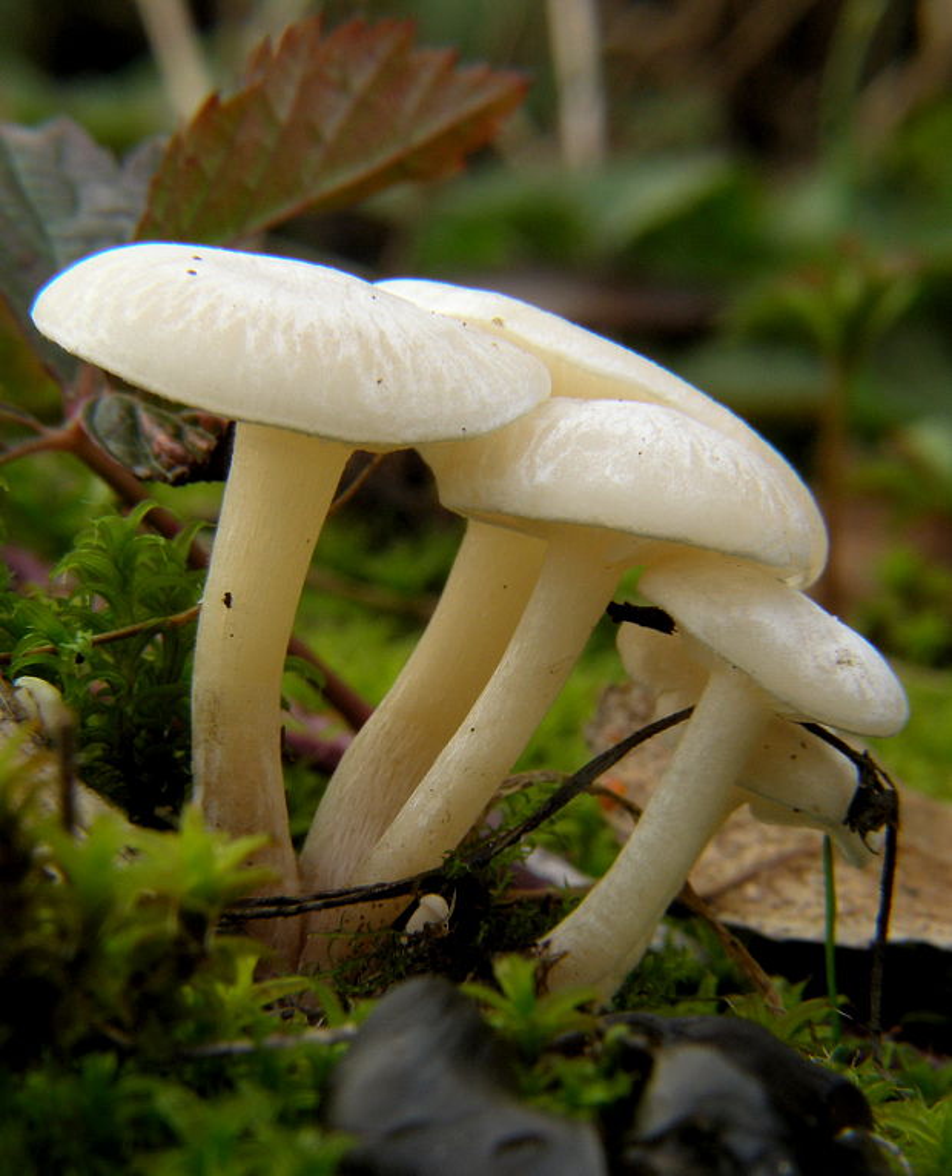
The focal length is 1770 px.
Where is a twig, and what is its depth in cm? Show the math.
Position in the image: (467, 858)
Edges: (228, 923), (688, 716)
Size in the image = √((688 − 228)² + (923 − 716)²) = 504 px
True size ≈ 4.0 cm
Distance = focal length × true size ÷ size in the image = 1770 × 4.0 ÷ 504 = 14.0 cm
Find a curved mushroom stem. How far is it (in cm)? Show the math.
Position in the image: (257, 636)
Edges: (266, 935), (275, 429)
Size in the image = √((275 − 266)² + (935 − 429)²) = 506 px
True size ≈ 4.1 cm
Distance = focal length × true size ÷ size in the image = 1770 × 4.1 ÷ 506 = 14.3 cm
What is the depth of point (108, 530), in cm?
15.4
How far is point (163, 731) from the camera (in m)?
0.154
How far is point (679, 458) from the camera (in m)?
0.131
